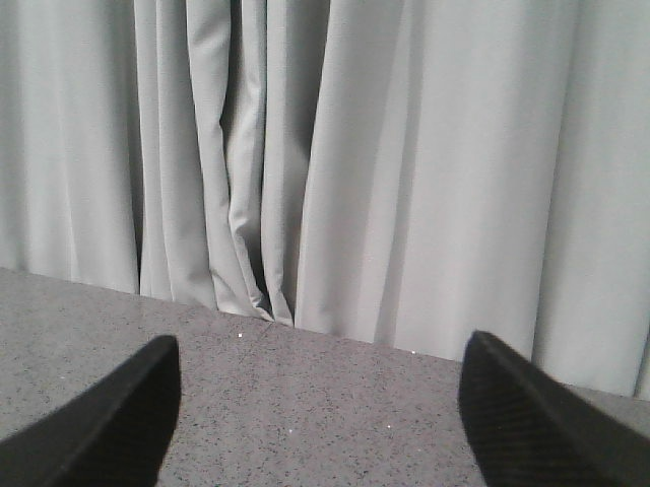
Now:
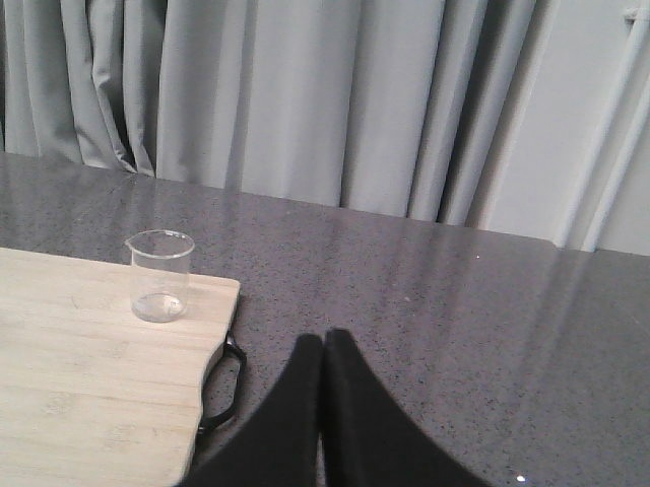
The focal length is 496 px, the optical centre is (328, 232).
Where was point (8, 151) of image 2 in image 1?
[143, 294]
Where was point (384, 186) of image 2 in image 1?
[599, 352]
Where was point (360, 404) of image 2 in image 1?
on the gripper
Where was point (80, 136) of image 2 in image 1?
[215, 278]
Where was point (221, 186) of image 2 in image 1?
[371, 339]
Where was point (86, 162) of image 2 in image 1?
[220, 307]
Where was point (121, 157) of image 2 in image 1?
[257, 305]
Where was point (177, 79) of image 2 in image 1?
[321, 219]
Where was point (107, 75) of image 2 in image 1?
[244, 218]
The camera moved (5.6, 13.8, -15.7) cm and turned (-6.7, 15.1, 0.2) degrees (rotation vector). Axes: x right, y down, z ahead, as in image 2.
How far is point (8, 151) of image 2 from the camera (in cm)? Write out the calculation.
Match in image 1: (143, 294)
Lens distortion: small
Without the rotation = (143, 294) rotated by (6.7, -15.1, -0.2) degrees = (-24, 241)
Disparity in y = 241 - 151 = 90 px
Pixels from centre = 241 - 232 = 9 px
Depth = (focal length * move down - pixels from centre * move ahead) / disparity = (496 * 13.8 - 9 * (-15.7)) / 90 = (6844.8 - (-141.3)) / 90 = 6986.1 / 90 = 77.6 cm
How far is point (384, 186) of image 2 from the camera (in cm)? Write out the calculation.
Match in image 1: (599, 352)
Lens distortion: small
Without the rotation = (599, 352) rotated by (6.7, -15.1, -0.2) degrees = (444, 283)
Disparity in y = 283 - 186 = 97 px
Pixels from centre = 283 - 232 = 51 px
Depth = (focal length * move down - pixels from centre * move ahead) / disparity = (496 * 13.8 - 51 * (-15.7)) / 97 = (6844.8 - (-800.7)) / 97 = 7645.5 / 97 = 78.8 cm
